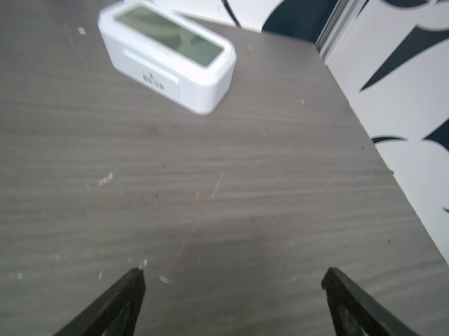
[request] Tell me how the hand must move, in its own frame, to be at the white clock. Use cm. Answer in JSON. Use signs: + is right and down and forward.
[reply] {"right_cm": -6.4, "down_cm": -9.8, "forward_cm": 15.3}
